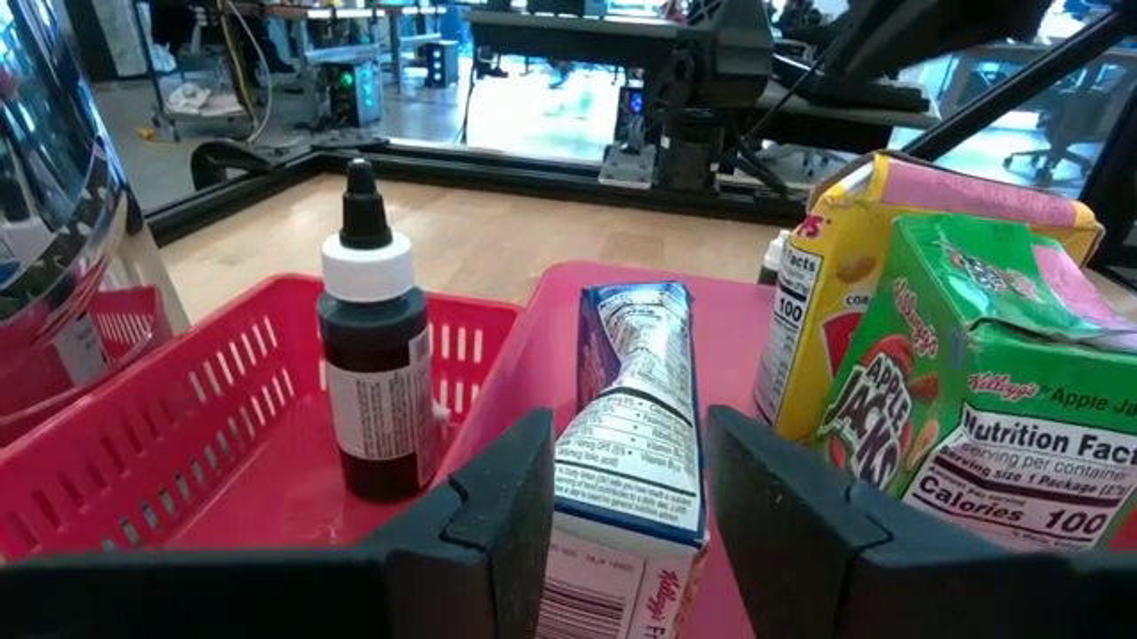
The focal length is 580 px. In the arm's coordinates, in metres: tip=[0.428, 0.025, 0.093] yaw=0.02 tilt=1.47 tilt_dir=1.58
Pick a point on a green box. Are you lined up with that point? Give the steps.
Green box: at (1006, 426)
Where the gripper would land if lowered straight down: (612, 525)
Offset right in the image ≈ 0.069 m
Offset up in the image ≈ -0.004 m
Image right, in the arm's axes = (cos(yaw), sin(yaw)) = (cos(0.02), sin(0.02)) = (1.000, 0.020)
Image up, in the arm's axes = (-sin(yaw), cos(yaw)) = (-0.020, 1.000)
Move = offset right × image right + offset up × image up = 0.069 × (1.000, 0.020) + (-0.004) × (-0.020, 1.000) = (0.069, -0.003) m
New position = tip + move = (0.428, 0.025) + (0.069, -0.003) = (0.497, 0.022) m
Distance to move = √(0.069² + (-0.003)²) = 0.069 m
Lined up (within 0.02 m)? 0.069 ≥ 0.02, so no
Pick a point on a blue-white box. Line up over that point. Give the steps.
Blue-white box: at (626, 435)
Where the gripper would land if lowered straight down: (612, 525)
Offset right in the image ≈ 0.003 m
Offset up in the image ≈ 0.020 m
Image right, in the arm's axes = (cos(yaw), sin(yaw)) = (cos(0.02), sin(0.02)) = (1.000, 0.020)
Image up, in the arm's axes = (-sin(yaw), cos(yaw)) = (-0.020, 1.000)
Move = offset right × image right + offset up × image up = 0.003 × (1.000, 0.020) + 0.020 × (-0.020, 1.000) = (0.003, 0.020) m
New position = tip + move = (0.428, 0.025) + (0.003, 0.020) = (0.431, 0.045) m
Distance to move = √(0.003² + 0.020²) = 0.02022 m
Lined up to begin with (within 0.02 m)? 0.02022 ≥ 0.02, so no
